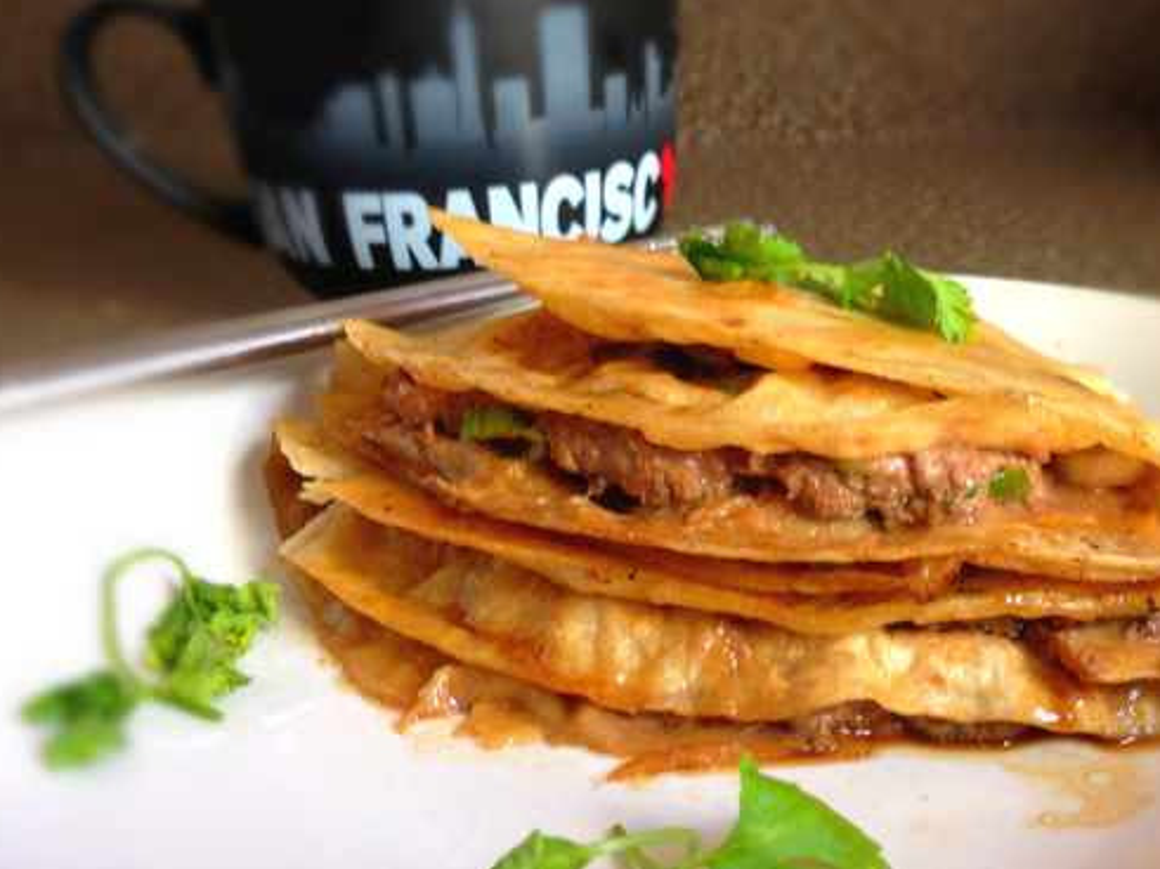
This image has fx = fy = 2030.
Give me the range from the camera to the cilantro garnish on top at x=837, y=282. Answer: about 0.253 m
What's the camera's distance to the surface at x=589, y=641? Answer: about 0.290 m
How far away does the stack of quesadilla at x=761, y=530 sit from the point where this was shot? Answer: about 0.276 m
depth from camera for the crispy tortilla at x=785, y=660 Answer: about 0.285 m
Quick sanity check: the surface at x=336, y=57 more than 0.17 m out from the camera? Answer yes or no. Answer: yes
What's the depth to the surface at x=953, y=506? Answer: about 0.263 m
